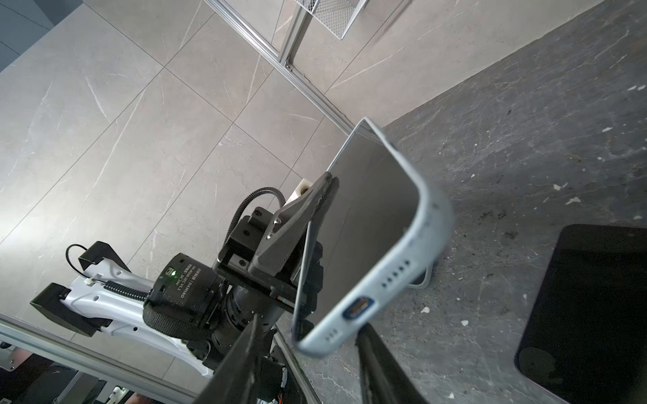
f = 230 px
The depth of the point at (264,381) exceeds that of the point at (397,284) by 376 mm.
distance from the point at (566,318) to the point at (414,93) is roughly 624 mm
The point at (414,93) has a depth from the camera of 670 mm.
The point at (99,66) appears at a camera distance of 654 mm.
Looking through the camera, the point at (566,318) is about 198 mm away.
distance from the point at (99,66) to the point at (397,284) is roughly 949 mm
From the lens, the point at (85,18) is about 651 mm away.
